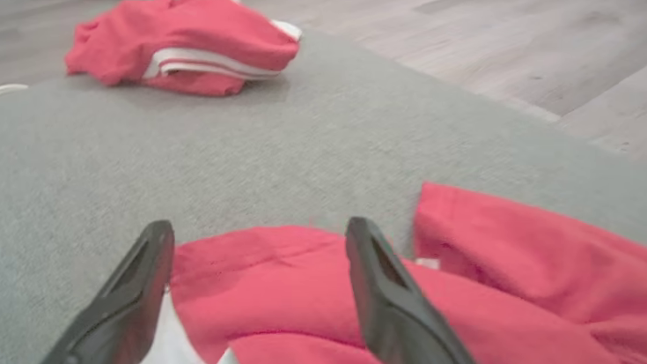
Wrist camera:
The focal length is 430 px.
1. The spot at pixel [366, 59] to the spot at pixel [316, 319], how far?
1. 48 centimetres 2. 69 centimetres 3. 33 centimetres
3.
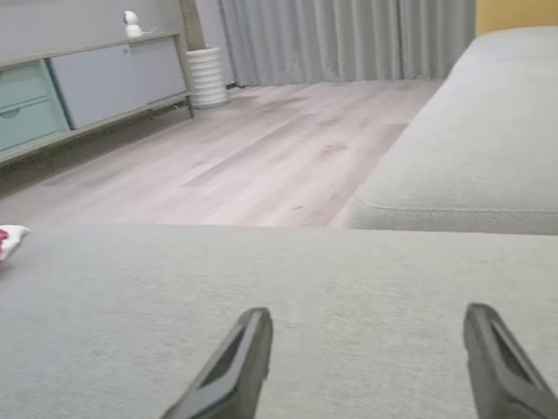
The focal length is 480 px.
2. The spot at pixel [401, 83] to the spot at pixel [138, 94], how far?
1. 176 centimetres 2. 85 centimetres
1.
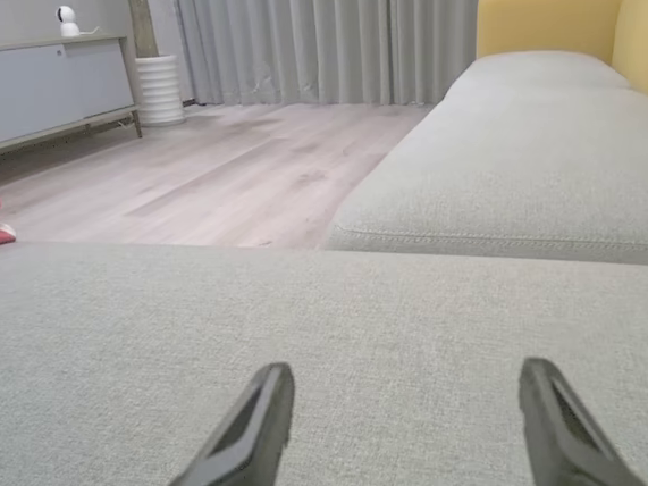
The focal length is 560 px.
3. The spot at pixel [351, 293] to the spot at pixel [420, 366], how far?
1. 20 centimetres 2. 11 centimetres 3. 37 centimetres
2.
